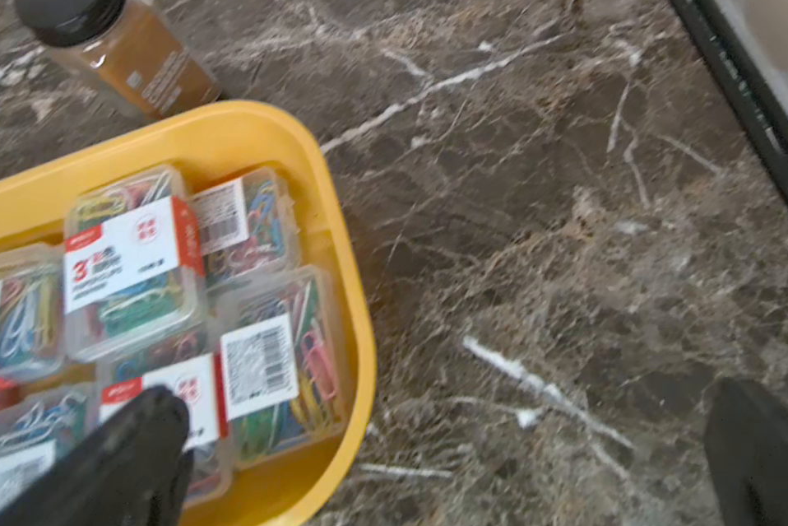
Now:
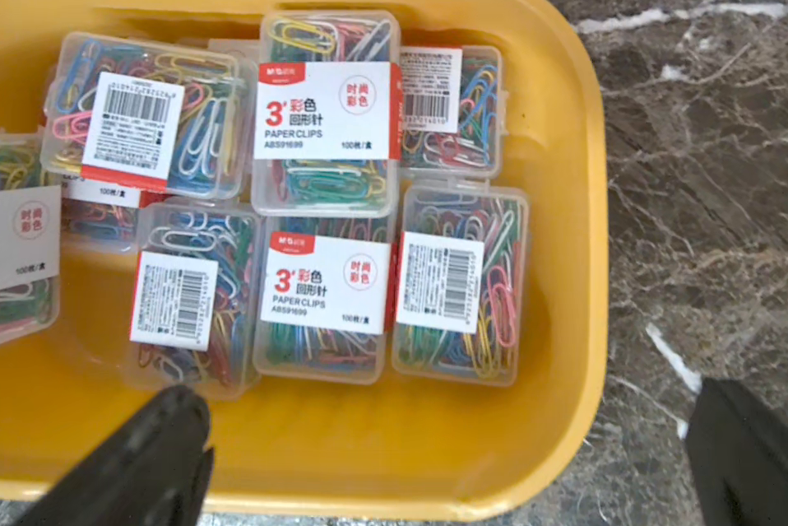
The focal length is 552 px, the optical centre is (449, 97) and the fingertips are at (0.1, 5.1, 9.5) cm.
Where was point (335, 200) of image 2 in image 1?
[145, 322]
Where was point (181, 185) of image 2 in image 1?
[4, 366]
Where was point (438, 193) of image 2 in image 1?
[249, 299]
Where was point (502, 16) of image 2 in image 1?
[262, 138]
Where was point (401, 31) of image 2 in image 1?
[184, 178]
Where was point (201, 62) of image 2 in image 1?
[19, 264]
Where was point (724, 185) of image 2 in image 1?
[483, 202]
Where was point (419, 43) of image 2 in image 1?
[206, 187]
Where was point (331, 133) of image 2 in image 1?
[129, 265]
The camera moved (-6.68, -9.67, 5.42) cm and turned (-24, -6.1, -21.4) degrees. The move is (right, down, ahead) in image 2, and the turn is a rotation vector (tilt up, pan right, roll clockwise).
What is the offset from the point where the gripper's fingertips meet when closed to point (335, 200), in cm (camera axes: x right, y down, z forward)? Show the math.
Match in image 1: (145, 322)
Lens distortion: small
Without the rotation = (145, 322) rotated by (24, 6.1, 21.4) degrees = (212, -24)
Parallax in y = -24 - 200 = -224 px
Pixels from centre = -24 - 97 = -121 px
Depth = (focal length * move down - pixels from centre * move ahead) / parallax = (552 * (-9.67) - (-121) * 5.42) / (-224) = (-5337.84 - (-655.82)) / (-224) = -4682.02 / (-224) = 20.9 cm
Right of the camera ≈ -4.3 cm
Down from the camera ≈ 3.6 cm
From the fingertips = (right, down, depth) - fingertips = (-4.3, 3.6, 20.9) - (0.1, 5.1, 9.5) = (-4.4, -1.5, 11.4) cm
Between the fingers? no
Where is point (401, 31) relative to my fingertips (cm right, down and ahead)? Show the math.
Match in image 1: (184, 178)
Lens distortion: small
Without the rotation = (184, 178) rotated by (24, 6.1, 21.4) degrees = (271, -146)
Parallax in y = -146 - 31 = -177 px
Pixels from centre = -146 - 97 = -243 px
Depth = (focal length * move down - pixels from centre * move ahead) / parallax = (552 * (-9.67) - (-243) * 5.42) / (-177) = (-5337.84 - (-1317.06)) / (-177) = -4020.78 / (-177) = 22.7 cm
Right of the camera ≈ -1.9 cm
Down from the camera ≈ -2.5 cm
From the fingertips = (right, down, depth) - fingertips = (-1.9, -2.5, 22.7) - (0.1, 5.1, 9.5) = (-2.0, -7.6, 13.2) cm
Between the fingers? no
